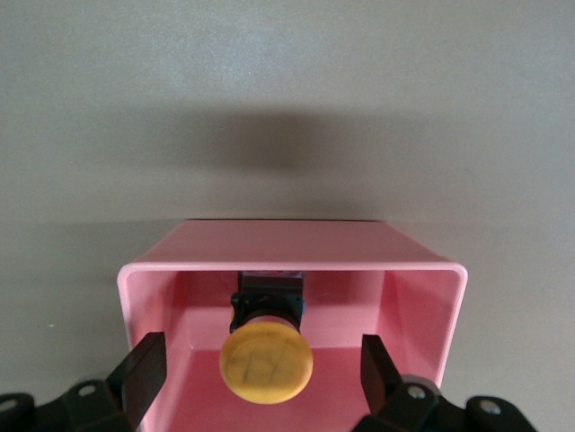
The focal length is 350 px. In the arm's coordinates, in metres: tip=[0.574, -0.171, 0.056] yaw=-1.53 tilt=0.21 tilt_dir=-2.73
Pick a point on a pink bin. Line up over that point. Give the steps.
Pink bin: pixel (374, 283)
Where the gripper would land: (266, 344)
Gap right in the image: about 0.070 m
Gap up in the image: about -0.001 m
Image right, in the arm's axes = (cos(yaw), sin(yaw)) = (cos(-1.53), sin(-1.53)) = (0.041, -0.999)
Image up, in the arm's axes = (-sin(yaw), cos(yaw)) = (0.999, 0.041)
Move = gap right * image right + gap up * image up = 0.070 * (0.041, -0.999) + (-0.001) * (0.999, 0.041) = (0.002, -0.070) m
Target = tip + move = (0.574, -0.171) + (0.002, -0.070) = (0.576, -0.241) m
Distance to move = sqrt(0.002^2 + (-0.070)^2) = 0.070 m
Lined up before moving (within 0.02 m)? 0.070 >= 0.02, so no
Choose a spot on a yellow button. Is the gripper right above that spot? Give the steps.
Yellow button: pixel (266, 359)
Where the gripper would land: (266, 344)
Gap right in the image: about -0.001 m
Gap up in the image: about 0.011 m (measured in the arm's xy plane; from this camera angle, the point appears below the landing spot)
Image right, in the arm's axes = (cos(yaw), sin(yaw)) = (cos(-1.53), sin(-1.53)) = (0.041, -0.999)
Image up, in the arm's axes = (-sin(yaw), cos(yaw)) = (0.999, 0.041)
Move = gap right * image right + gap up * image up = -0.001 * (0.041, -0.999) + 0.011 * (0.999, 0.041) = (0.011, 0.001) m
Target = tip + move = (0.574, -0.171) + (0.011, 0.001) = (0.585, -0.170) m
Distance to move = sqrt(0.011^2 + 0.001^2) = 0.011 m
Lined up (within 0.02 m)? 0.011 < 0.02, so yes
